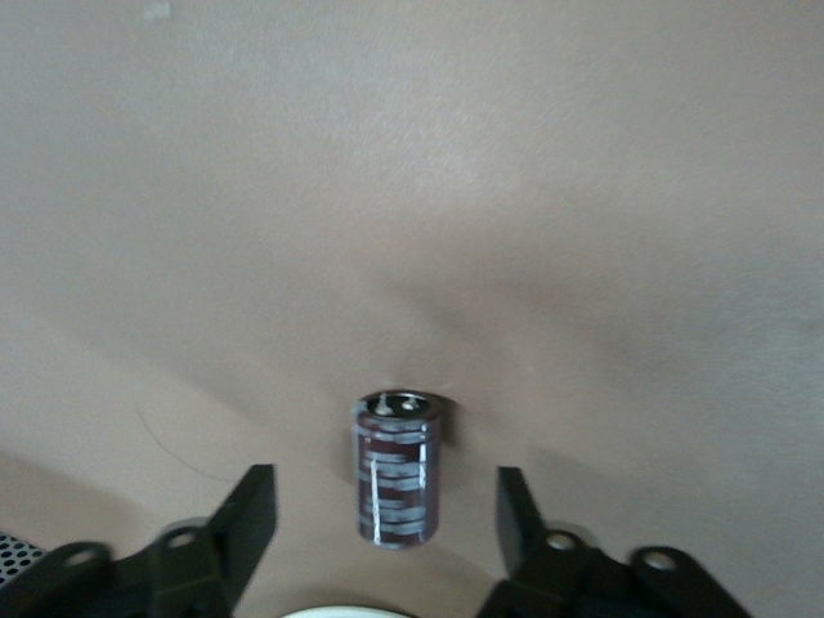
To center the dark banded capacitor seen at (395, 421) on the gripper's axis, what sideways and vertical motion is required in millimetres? Right 4 mm and up 28 mm.
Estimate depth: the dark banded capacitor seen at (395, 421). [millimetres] About 160 mm.
